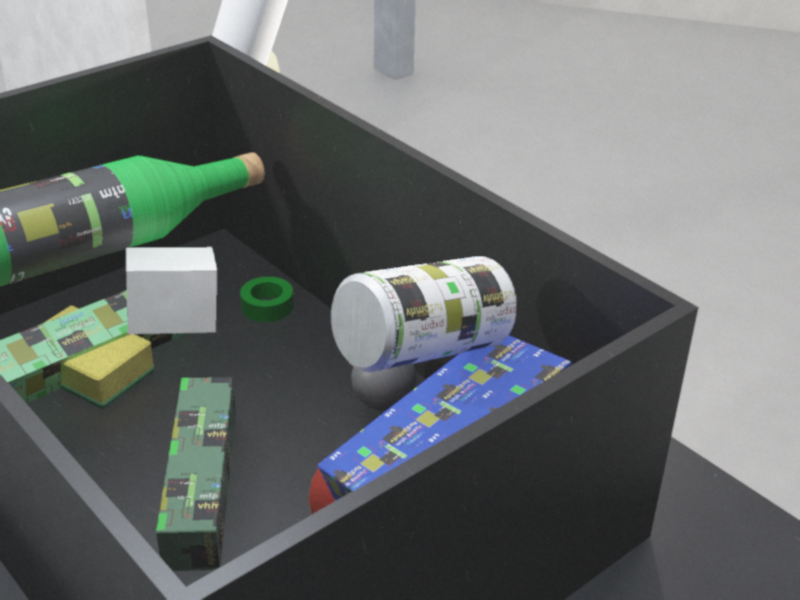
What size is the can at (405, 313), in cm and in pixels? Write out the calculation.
Real size ≈ 13.2 cm
Endpoints: (333, 329), (514, 291)
Apparent size = √((514 - 333)² + (329 - 291)²) = 185 px
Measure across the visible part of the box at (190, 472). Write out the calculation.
Real size ≈ 4.9 cm
Endpoints: (166, 470), (229, 476)
Apparent size = √((229 - 166)² + (476 - 470)²) = 63 px
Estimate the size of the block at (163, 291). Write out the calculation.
Real size ≈ 7.4 cm
Endpoints: (127, 291), (215, 291)
Apparent size = 215 - 127 = 88 px
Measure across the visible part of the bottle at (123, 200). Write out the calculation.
Real size ≈ 7.4 cm
Endpoints: (112, 162), (137, 244)
Apparent size = √((137 - 112)² + (244 - 162)²) = 86 px
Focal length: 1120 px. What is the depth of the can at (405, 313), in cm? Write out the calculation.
Depth = focal length × real size / apparent size = 1120 × 13.2 / 185 = 79.9 cm
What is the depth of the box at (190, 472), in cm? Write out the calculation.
Depth = focal length × real size / apparent size = 1120 × 4.9 / 63 = 87.1 cm
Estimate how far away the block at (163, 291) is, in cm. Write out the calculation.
Depth = focal length × real size / apparent size = 1120 × 7.4 / 88 = 94.2 cm
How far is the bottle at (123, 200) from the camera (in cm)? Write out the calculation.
Depth = focal length × real size / apparent size = 1120 × 7.4 / 86 = 96.4 cm
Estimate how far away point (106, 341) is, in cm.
99.7
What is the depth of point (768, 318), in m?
2.258
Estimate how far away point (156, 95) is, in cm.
109.6
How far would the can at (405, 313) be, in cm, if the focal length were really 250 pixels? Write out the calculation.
Depth = focal length × real size / apparent size = 250 × 13.2 / 185 = 17.8 cm
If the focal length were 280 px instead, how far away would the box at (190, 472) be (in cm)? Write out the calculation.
Depth = focal length × real size / apparent size = 280 × 4.9 / 63 = 21.8 cm
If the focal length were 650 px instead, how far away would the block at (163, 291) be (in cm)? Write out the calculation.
Depth = focal length × real size / apparent size = 650 × 7.4 / 88 = 54.7 cm
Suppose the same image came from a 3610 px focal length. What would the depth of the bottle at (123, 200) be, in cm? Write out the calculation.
Depth = focal length × real size / apparent size = 3610 × 7.4 / 86 = 310.6 cm
